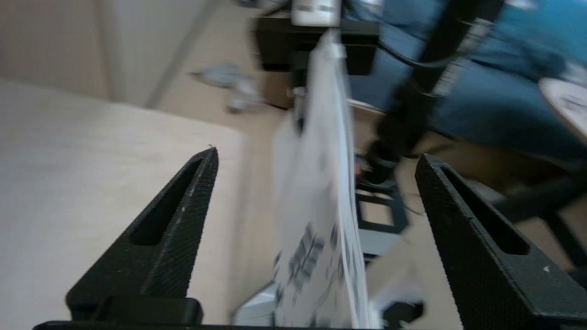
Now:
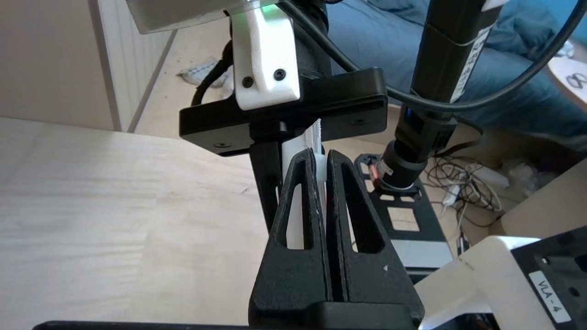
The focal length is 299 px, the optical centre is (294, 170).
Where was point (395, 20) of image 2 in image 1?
[400, 34]
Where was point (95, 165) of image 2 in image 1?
[94, 126]
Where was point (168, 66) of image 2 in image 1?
[184, 65]
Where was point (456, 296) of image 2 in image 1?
[396, 270]
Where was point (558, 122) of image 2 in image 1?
[560, 145]
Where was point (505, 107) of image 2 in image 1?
[506, 126]
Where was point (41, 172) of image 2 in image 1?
[50, 127]
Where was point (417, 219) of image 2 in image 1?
[392, 216]
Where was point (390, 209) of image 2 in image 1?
[364, 203]
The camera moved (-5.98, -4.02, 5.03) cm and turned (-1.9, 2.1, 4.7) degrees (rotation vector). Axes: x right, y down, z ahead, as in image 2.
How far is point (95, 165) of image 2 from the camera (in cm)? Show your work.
Match in image 1: (94, 126)
Lens distortion: small
Without the rotation = (94, 126) rotated by (1.9, -2.1, -4.7) degrees = (73, 132)
Shift in y = 132 - 165 = -33 px
Pixels from centre = 132 - 170 = -38 px
Depth = (focal length · move down - pixels from centre · move ahead) / shift = (299 · (-4.02) - (-38) · 5.03) / (-33) = (-1201.98 - (-191.14)) / (-33) = -1010.84 / (-33) = 30.6 cm
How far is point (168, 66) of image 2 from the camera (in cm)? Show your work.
Match in image 1: (184, 65)
Lens distortion: small
Without the rotation = (184, 65) rotated by (1.9, -2.1, -4.7) degrees = (161, 62)
Shift in x = 161 - 168 = -7 px, too small to triangulate
Depth ≈ 160.5 cm
